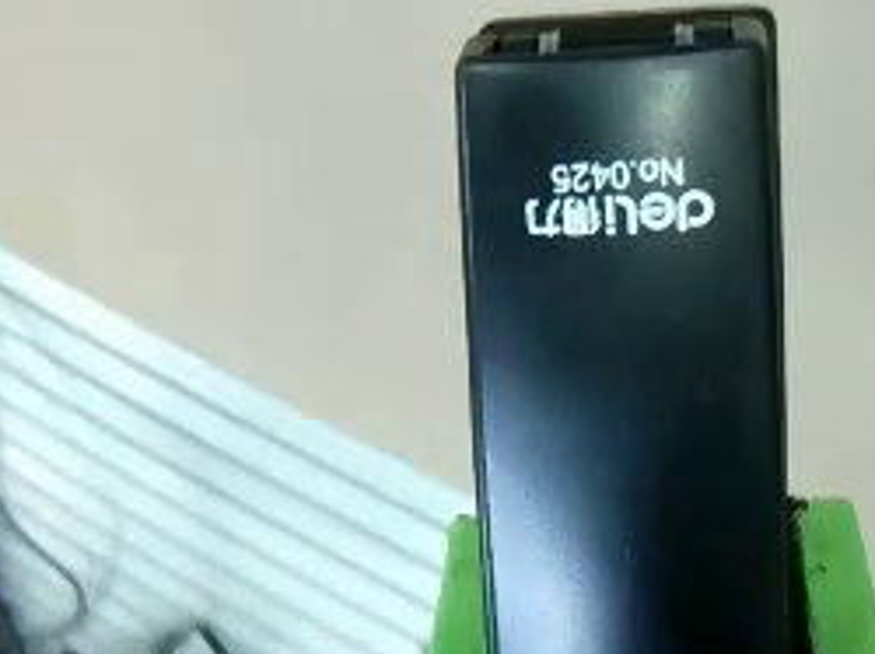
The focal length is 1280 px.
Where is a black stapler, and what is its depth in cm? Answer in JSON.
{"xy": [624, 428], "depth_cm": 11.1}
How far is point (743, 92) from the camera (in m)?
0.108
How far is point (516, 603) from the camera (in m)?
0.113
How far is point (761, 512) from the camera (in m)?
0.111
